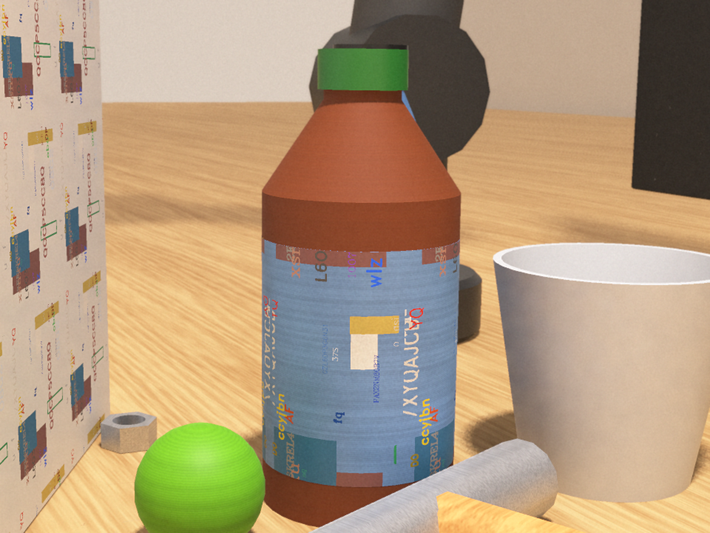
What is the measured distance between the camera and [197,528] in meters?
0.322

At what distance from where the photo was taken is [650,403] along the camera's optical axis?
14.70 inches

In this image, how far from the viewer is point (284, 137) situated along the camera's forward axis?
2.446m

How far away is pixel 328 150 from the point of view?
350mm

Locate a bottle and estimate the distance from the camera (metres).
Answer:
(357, 298), 0.345 metres

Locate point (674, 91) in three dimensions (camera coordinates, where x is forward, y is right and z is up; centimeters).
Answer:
(60.8, 17.5, 9.6)

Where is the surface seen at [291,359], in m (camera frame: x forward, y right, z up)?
(0.357, -0.020, -0.030)

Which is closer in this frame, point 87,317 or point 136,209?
point 87,317

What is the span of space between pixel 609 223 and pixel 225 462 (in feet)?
2.734

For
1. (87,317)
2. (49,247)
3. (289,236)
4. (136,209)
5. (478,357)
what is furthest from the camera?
(136,209)

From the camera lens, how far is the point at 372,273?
34.4 cm

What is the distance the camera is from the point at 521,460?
0.355 metres

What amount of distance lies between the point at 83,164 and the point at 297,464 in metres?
0.144

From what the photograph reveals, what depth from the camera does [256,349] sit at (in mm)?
591

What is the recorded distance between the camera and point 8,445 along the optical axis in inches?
13.26

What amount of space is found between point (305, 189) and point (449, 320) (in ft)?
0.212

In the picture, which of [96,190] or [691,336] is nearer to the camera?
[691,336]

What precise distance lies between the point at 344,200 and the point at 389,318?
4.0 cm

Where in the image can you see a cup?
(609, 363)
